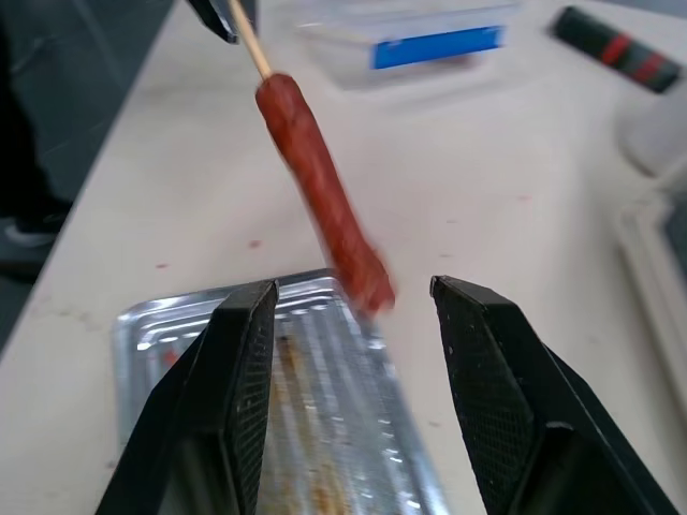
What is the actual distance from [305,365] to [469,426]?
0.565 ft

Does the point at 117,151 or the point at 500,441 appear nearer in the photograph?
the point at 500,441

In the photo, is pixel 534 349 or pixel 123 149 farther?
pixel 123 149

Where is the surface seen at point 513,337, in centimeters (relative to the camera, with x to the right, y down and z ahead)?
(2.9, 1.3, 6.9)

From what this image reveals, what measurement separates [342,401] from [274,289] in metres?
0.151

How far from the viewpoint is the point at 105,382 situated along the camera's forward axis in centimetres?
22.5

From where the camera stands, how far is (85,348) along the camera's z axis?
234mm

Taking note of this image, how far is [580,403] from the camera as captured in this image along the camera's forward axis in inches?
2.39

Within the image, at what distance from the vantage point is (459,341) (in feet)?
0.280

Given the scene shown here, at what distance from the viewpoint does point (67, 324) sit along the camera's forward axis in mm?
241

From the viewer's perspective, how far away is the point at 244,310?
0.077 m

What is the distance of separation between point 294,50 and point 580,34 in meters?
0.344

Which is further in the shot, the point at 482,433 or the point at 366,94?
the point at 366,94

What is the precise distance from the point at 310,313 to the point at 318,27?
324 mm

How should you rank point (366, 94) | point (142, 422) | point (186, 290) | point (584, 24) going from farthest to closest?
point (584, 24)
point (366, 94)
point (186, 290)
point (142, 422)

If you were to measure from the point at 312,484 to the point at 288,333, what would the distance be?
0.081 metres

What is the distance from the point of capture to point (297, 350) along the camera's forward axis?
0.812 feet

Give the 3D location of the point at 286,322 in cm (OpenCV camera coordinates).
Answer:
(-3.0, 4.0, 25.4)

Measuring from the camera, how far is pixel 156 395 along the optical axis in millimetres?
64

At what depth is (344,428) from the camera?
0.228 meters

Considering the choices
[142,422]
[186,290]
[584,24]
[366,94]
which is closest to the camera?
[142,422]

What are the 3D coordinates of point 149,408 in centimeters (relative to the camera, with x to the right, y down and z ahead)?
(-2.7, 2.3, 6.2)

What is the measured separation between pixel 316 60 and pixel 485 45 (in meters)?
0.168
